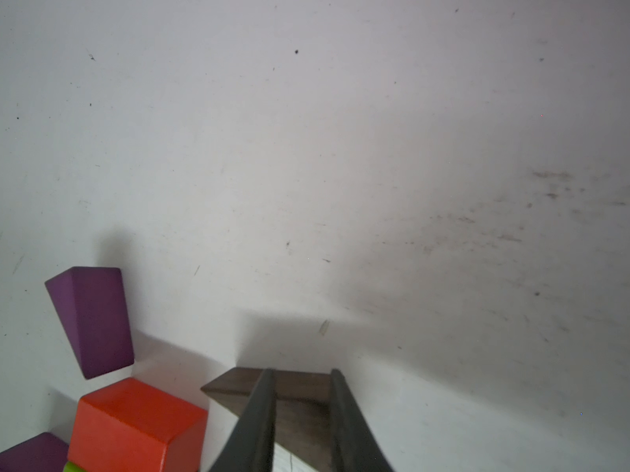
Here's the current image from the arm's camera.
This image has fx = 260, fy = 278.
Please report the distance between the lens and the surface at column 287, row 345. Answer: approximately 13.4 cm
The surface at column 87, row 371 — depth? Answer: approximately 13.0 cm
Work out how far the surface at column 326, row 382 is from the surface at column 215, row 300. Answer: approximately 7.2 cm
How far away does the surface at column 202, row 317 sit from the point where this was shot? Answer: approximately 14.6 cm
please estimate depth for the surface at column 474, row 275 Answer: approximately 12.0 cm
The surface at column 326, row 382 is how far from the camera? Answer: approximately 11.8 cm
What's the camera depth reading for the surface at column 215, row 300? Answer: approximately 14.6 cm
